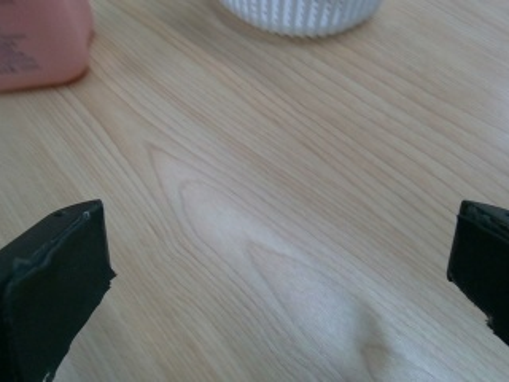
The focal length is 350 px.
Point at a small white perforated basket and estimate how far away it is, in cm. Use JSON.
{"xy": [291, 18], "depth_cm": 20.0}
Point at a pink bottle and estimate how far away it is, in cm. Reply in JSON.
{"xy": [13, 43], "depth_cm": 16.9}
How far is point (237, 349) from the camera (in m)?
0.123
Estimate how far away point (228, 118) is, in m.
0.182
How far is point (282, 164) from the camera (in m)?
0.165
